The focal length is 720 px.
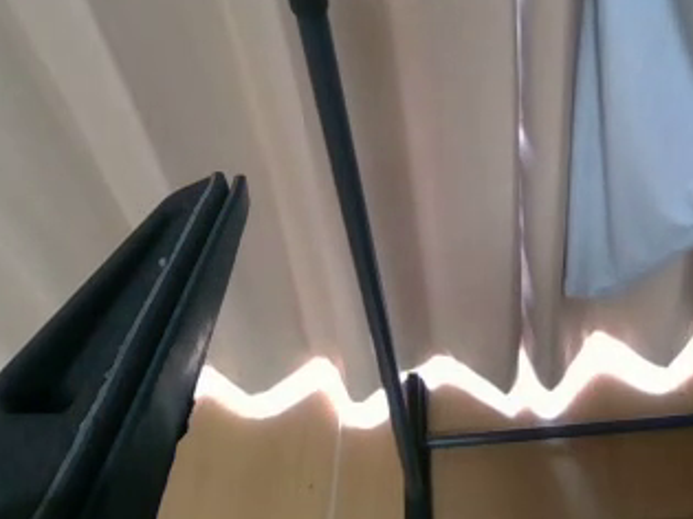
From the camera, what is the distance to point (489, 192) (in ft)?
2.746

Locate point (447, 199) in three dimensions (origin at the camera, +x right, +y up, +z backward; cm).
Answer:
(12.4, 7.6, -88.0)

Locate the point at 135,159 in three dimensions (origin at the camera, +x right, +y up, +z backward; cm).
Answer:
(-23.6, 11.5, -84.8)

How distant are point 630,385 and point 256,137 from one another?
2.222 feet

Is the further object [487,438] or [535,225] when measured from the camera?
[487,438]

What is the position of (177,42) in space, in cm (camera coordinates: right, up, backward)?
(-16.8, 21.8, -73.9)

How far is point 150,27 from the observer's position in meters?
0.718

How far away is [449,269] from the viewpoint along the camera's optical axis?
98.1 cm

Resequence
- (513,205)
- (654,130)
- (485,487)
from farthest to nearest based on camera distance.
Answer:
(485,487), (513,205), (654,130)

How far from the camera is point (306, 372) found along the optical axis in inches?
47.48

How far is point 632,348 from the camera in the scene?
1073mm

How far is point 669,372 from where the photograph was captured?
1075 mm

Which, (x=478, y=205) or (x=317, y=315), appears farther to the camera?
(x=317, y=315)

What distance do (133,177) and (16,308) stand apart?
34.1cm

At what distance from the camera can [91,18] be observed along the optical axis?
2.267ft

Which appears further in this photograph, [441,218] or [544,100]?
[441,218]

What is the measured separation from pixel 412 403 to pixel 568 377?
0.814 ft

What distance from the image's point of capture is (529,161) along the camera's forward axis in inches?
30.73

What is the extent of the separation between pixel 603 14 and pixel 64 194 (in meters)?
0.670

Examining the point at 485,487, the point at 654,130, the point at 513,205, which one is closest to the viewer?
the point at 654,130

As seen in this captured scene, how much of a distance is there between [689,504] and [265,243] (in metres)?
0.683

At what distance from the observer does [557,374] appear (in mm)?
1070

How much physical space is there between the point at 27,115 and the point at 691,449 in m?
0.968
